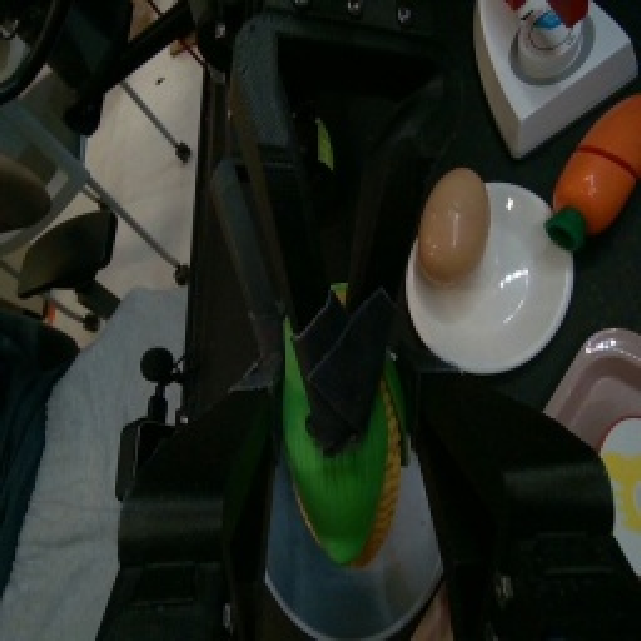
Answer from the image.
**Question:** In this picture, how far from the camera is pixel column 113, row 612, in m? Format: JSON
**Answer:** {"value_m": 0.067}

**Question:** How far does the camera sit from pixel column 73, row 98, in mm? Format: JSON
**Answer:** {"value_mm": 579}

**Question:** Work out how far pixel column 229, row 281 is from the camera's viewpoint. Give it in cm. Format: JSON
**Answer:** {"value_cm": 37.6}

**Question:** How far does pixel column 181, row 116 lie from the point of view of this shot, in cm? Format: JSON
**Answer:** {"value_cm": 193.5}

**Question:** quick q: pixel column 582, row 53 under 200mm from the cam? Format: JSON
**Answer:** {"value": false}

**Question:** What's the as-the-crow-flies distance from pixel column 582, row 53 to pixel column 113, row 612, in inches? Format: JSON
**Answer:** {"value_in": 12.0}

